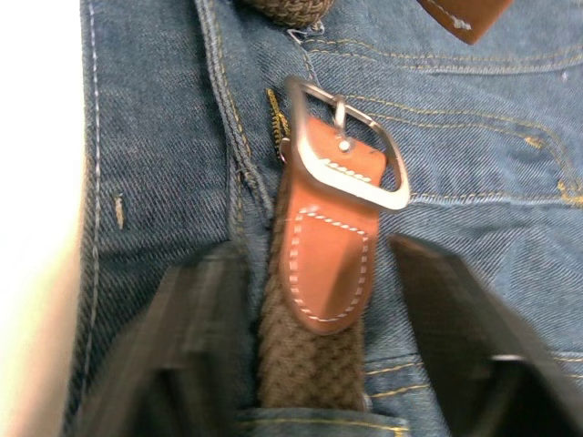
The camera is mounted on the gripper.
Of the spot at pixel (396, 215) and the spot at pixel (146, 238), the one in front from the camera's view is the spot at pixel (146, 238).
The z-distance from the camera to the spot at pixel (414, 83) is 15.4 centimeters.
The estimated depth of the spot at pixel (237, 321) from the camera is 7.4 centimeters.
distance from the spot at pixel (18, 340) to the spot at pixel (396, 215) is roughly 10.8 centimeters
A straight line from the spot at pixel (124, 150) to the spot at pixel (414, 83) would be 12.2 centimeters long.
The estimated depth of the spot at pixel (124, 150) from the camera is 9.4 centimeters.
